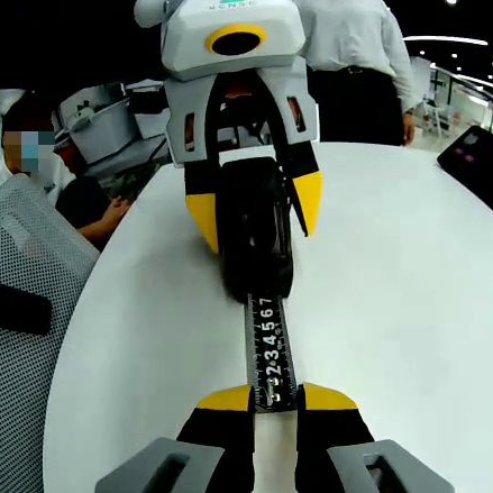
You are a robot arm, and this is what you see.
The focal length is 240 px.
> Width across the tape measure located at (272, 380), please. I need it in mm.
24
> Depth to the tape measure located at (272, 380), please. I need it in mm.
120
